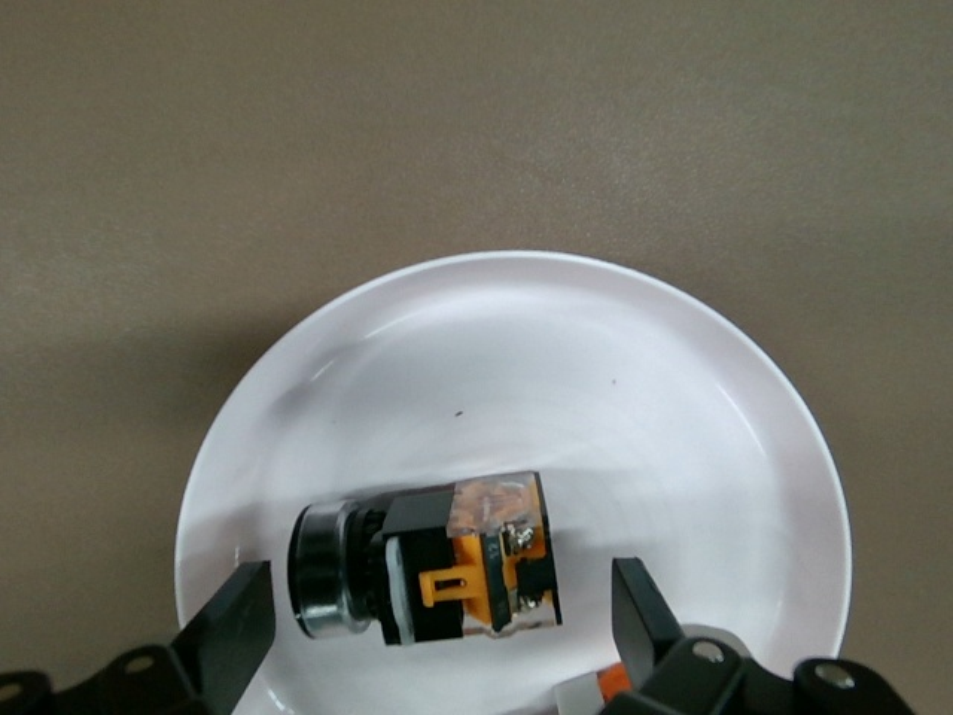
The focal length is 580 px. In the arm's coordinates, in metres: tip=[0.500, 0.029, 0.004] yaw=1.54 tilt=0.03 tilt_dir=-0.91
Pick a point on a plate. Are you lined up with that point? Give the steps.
Plate: at (521, 343)
Spot straight below the gripper: (441, 569)
Error right in the image ≈ 0.024 m
Error up in the image ≈ 0.064 m
Image right, in the arm's axes = (cos(yaw), sin(yaw)) = (cos(1.54), sin(1.54)) = (0.031, 1.000)
Image up, in the arm's axes = (-sin(yaw), cos(yaw)) = (-1.000, 0.031)
Move = error right × image right + error up × image up = 0.024 × (0.031, 1.000) + 0.064 × (-1.000, 0.031) = (-0.063, 0.026) m
Goal = tip + move = (0.500, 0.029) + (-0.063, 0.026) = (0.437, 0.055) m
Distance to move = √((-0.063)² + 0.026²) = 0.068 m
Lined up (within 0.02 m)? 0.068 ≥ 0.02, so no
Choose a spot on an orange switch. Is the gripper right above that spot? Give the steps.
Orange switch: at (432, 578)
Spot straight below the gripper: (441, 569)
Error right in the image ≈ 0.000 m
Error up in the image ≈ 0.011 m
Image right, in the arm's axes = (cos(yaw), sin(yaw)) = (cos(1.54), sin(1.54)) = (0.031, 1.000)
Image up, in the arm's axes = (-sin(yaw), cos(yaw)) = (-1.000, 0.031)
Move = error right × image right + error up × image up = 0.000 × (0.031, 1.000) + 0.011 × (-1.000, 0.031) = (-0.011, 0.000) m
Goal = tip + move = (0.500, 0.029) + (-0.011, 0.000) = (0.489, 0.029) m
Distance to move = √((-0.011)² + 0.000²) = 0.011 m
Lined up (within 0.02 m)? 0.011 < 0.02, so yes
